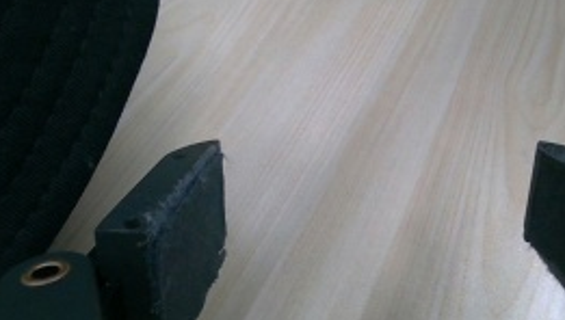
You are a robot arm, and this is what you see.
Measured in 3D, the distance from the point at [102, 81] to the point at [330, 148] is 99 mm.
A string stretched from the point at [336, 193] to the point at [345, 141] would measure 25 mm.
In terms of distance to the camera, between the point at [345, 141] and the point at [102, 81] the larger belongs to the point at [345, 141].
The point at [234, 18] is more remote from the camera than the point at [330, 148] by 53 mm.
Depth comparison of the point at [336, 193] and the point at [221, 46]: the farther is the point at [221, 46].
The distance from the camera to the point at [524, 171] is 171 mm.
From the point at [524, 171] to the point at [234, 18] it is 155 mm.
